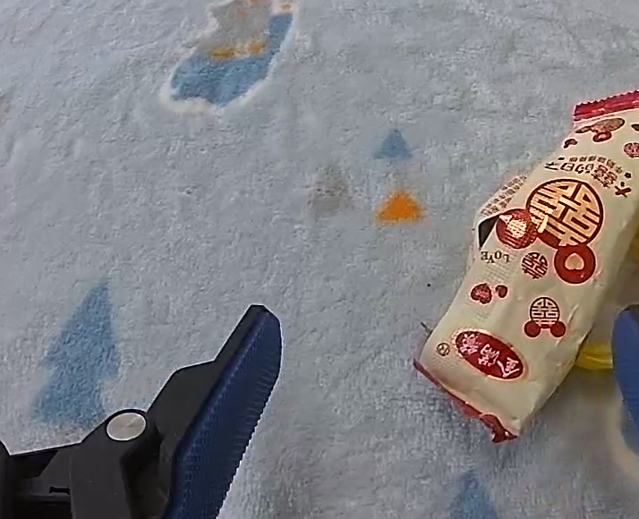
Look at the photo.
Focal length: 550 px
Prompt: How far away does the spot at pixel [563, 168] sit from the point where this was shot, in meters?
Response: ~0.145 meters.

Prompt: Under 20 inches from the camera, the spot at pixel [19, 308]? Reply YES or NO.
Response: YES.

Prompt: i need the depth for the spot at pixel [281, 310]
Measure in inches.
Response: ~6.9 inches.

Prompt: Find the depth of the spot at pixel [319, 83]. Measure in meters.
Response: ~0.226 meters.

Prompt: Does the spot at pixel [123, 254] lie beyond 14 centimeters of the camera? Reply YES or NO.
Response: YES.

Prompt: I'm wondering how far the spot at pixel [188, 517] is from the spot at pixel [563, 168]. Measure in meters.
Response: ~0.131 meters.

